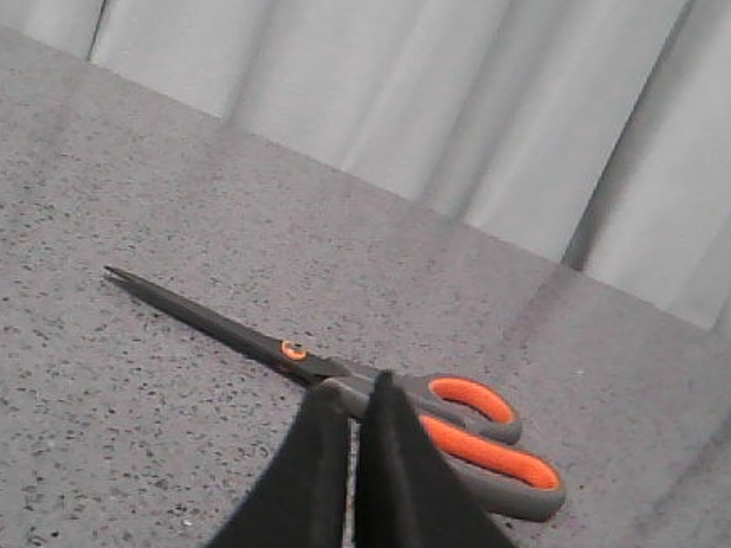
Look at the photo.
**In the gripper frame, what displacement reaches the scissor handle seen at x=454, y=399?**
1.8 inches right, 5.4 inches down, 8.7 inches forward

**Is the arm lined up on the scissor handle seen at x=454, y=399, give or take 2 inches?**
No

